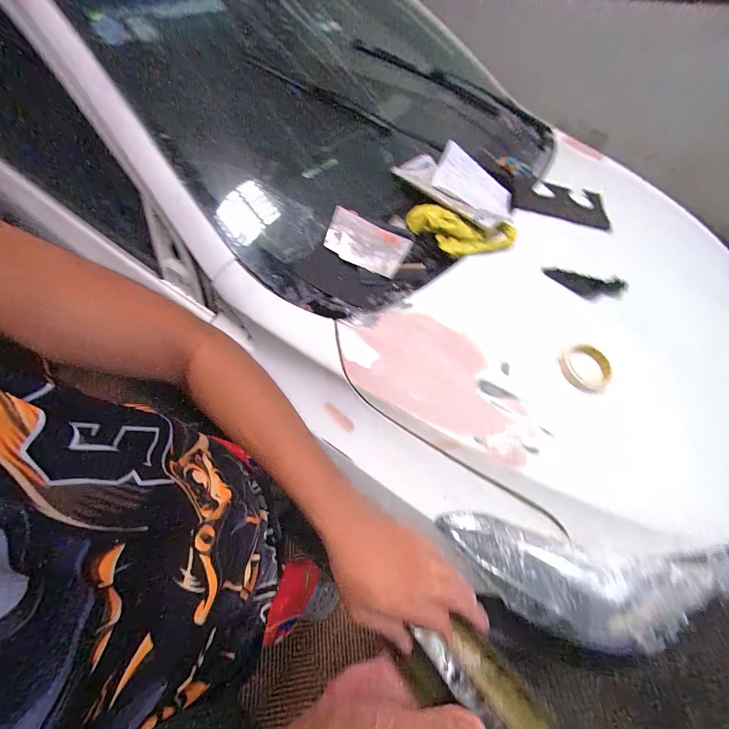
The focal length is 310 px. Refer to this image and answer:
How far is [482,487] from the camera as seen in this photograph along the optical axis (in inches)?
20.71

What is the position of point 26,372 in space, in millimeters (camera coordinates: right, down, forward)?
(-225, 5, 207)

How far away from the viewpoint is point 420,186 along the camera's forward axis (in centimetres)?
72.4

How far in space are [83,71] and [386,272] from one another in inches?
27.50

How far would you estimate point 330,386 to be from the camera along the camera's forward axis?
1.893 feet

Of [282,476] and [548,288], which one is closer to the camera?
[282,476]

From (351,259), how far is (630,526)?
688mm

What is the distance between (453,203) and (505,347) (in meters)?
0.369

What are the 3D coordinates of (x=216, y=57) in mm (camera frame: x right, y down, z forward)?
(-341, -709, 719)

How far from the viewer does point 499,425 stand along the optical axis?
0.525 m

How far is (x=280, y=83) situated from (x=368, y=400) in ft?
2.562

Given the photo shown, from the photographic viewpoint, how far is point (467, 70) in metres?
0.970

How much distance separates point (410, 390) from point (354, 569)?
320 millimetres

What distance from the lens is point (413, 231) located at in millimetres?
714

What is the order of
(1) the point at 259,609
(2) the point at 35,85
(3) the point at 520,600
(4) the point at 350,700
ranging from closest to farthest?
(4) the point at 350,700 < (1) the point at 259,609 < (3) the point at 520,600 < (2) the point at 35,85

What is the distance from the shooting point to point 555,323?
64.1 centimetres

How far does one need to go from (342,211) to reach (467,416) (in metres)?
0.489

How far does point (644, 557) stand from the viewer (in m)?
0.516

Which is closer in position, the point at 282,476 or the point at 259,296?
the point at 282,476

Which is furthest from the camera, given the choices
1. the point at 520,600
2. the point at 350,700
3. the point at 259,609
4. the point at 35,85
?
the point at 35,85

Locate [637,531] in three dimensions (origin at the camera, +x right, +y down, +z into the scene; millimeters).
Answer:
(451, 276, 514)

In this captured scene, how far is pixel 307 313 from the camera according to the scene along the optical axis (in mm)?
570
